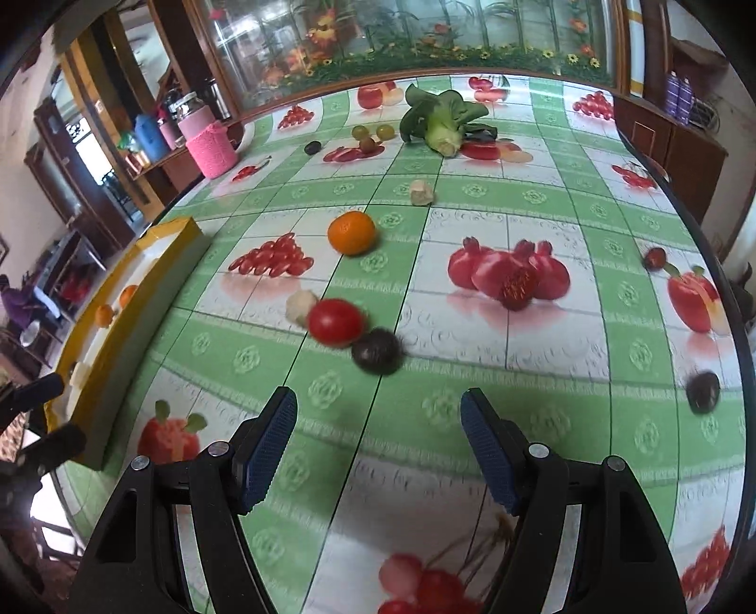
> Seen from the camera, which is farther off, the dark fruit @ [376, 353] or the mandarin @ [353, 231]?
The mandarin.
> Looking at the picture, what's the actual width of the mandarin @ [353, 231], in inches?
1.4 inches.
> What distance separates the red tomato @ [334, 320] from the camera, in inches?
6.4 inches.
> How distant is the green leafy vegetable @ [442, 118] from the dark fruit @ [376, 353], in inches?
11.5 inches.
